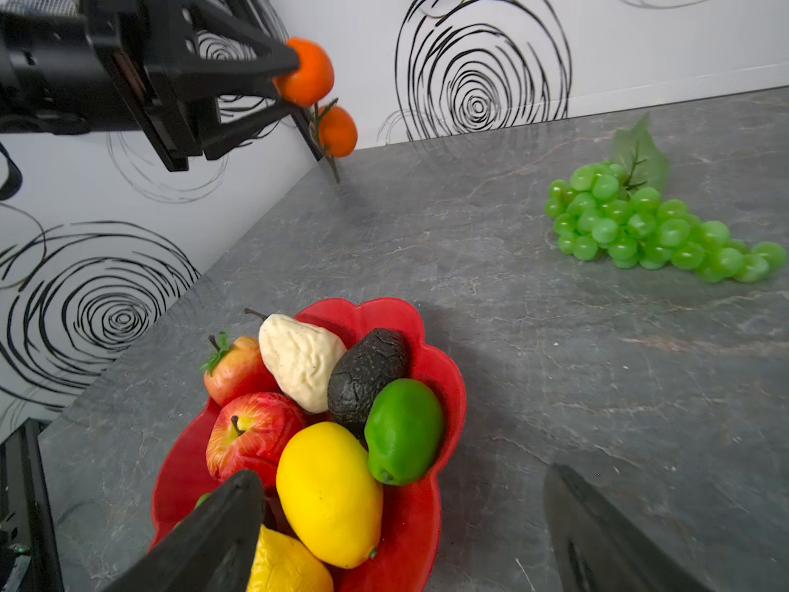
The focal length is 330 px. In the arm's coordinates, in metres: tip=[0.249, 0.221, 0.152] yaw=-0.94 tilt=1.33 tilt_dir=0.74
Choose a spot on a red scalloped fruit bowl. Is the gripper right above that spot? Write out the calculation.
Red scalloped fruit bowl: at (400, 568)
Where the gripper would land: (502, 579)
Error right in the image ≈ -0.048 m
Error up in the image ≈ 0.003 m
Image right, in the arm's axes = (cos(yaw), sin(yaw)) = (cos(-0.94), sin(-0.94)) = (0.590, -0.808)
Image up, in the arm's axes = (-sin(yaw), cos(yaw)) = (0.808, 0.590)
Move = error right × image right + error up × image up = -0.048 × (0.590, -0.808) + 0.003 × (0.808, 0.590) = (-0.026, 0.041) m
Goal = tip + move = (0.249, 0.221) + (-0.026, 0.041) = (0.223, 0.262) m
Length of the move = √((-0.026)² + 0.041²) = 0.049 m
Lined up (within 0.02 m)? 0.049 ≥ 0.02, so no
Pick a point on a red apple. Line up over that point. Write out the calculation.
Red apple: at (256, 424)
Where the gripper would land: (502, 579)
Error right in the image ≈ -0.148 m
Error up in the image ≈ 0.085 m
Image right, in the arm's axes = (cos(yaw), sin(yaw)) = (cos(-0.94), sin(-0.94)) = (0.590, -0.808)
Image up, in the arm's axes = (-sin(yaw), cos(yaw)) = (0.808, 0.590)
Move = error right × image right + error up × image up = -0.148 × (0.590, -0.808) + 0.085 × (0.808, 0.590) = (-0.019, 0.170) m
Goal = tip + move = (0.249, 0.221) + (-0.019, 0.170) = (0.230, 0.391) m
Length of the move = √((-0.019)² + 0.170²) = 0.171 m
Lined up already (within 0.02 m)? 0.171 ≥ 0.02, so no
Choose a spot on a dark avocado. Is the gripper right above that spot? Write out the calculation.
Dark avocado: at (377, 362)
Where the gripper would land: (502, 579)
Error right in the image ≈ -0.054 m
Error up in the image ≈ 0.115 m
Image right, in the arm's axes = (cos(yaw), sin(yaw)) = (cos(-0.94), sin(-0.94)) = (0.590, -0.808)
Image up, in the arm's axes = (-sin(yaw), cos(yaw)) = (0.808, 0.590)
Move = error right × image right + error up × image up = -0.054 × (0.590, -0.808) + 0.115 × (0.808, 0.590) = (0.061, 0.111) m
Goal = tip + move = (0.249, 0.221) + (0.061, 0.111) = (0.310, 0.332) m
Length of the move = √(0.061² + 0.111²) = 0.127 m
Lined up (within 0.02 m)? 0.127 ≥ 0.02, so no
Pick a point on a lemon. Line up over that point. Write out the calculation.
Lemon: at (328, 488)
Where the gripper would land: (502, 579)
Error right in the image ≈ -0.081 m
Error up in the image ≈ 0.037 m
Image right, in the arm's axes = (cos(yaw), sin(yaw)) = (cos(-0.94), sin(-0.94)) = (0.590, -0.808)
Image up, in the arm's axes = (-sin(yaw), cos(yaw)) = (0.808, 0.590)
Move = error right × image right + error up × image up = -0.081 × (0.590, -0.808) + 0.037 × (0.808, 0.590) = (-0.018, 0.087) m
Goal = tip + move = (0.249, 0.221) + (-0.018, 0.087) = (0.231, 0.308) m
Length of the move = √((-0.018)² + 0.087²) = 0.089 m
Lined up already (within 0.02 m)? 0.089 ≥ 0.02, so no
